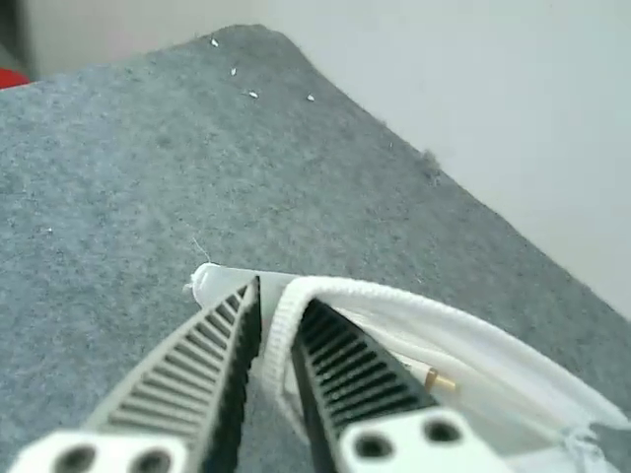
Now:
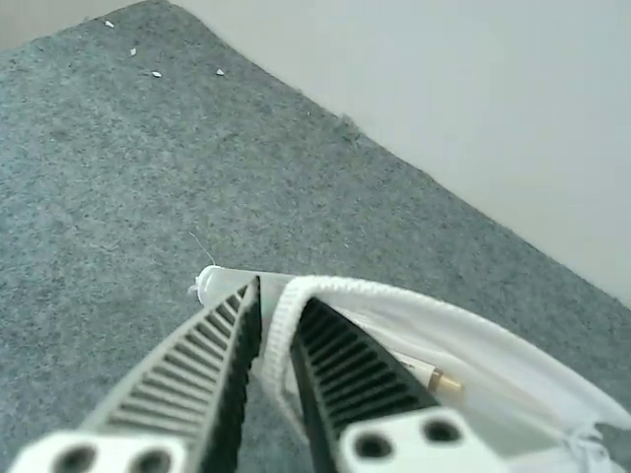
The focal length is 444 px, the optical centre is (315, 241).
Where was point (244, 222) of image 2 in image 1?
[323, 244]
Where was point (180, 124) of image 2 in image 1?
[271, 144]
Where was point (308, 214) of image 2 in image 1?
[384, 244]
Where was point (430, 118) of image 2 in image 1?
[515, 163]
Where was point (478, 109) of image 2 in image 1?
[568, 160]
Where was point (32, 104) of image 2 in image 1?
[142, 112]
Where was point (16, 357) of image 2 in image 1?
[107, 345]
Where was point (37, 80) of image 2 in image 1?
[149, 90]
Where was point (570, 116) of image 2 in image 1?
out of view
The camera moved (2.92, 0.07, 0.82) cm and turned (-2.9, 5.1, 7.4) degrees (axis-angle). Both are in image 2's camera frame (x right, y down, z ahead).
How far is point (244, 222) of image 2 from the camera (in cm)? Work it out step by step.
In image 1: (323, 244)
Lens distortion: small
Without the rotation = (323, 244) rotated by (2.9, -5.1, -7.4) degrees = (282, 223)
Shift in x = 282 - 244 = 38 px
Pixels from centre = 282 - 315 = -33 px
Depth = (focal length * move right - pixels from centre * move ahead) / shift = (444 * 2.92 - (-33) * 0.82) / 38 = (1296.48 - (-27.06)) / 38 = 1323.54 / 38 = 34.8 cm
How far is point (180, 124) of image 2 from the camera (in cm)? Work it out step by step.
In image 1: (271, 144)
Lens distortion: small
Without the rotation = (271, 144) rotated by (2.9, -5.1, -7.4) degrees = (216, 128)
Shift in x = 216 - 180 = 36 px
Pixels from centre = 216 - 315 = -99 px
Depth = (focal length * move right - pixels from centre * move ahead) / shift = (444 * 2.92 - (-99) * 0.82) / 36 = (1296.48 - (-81.18)) / 36 = 1377.66 / 36 = 38.3 cm
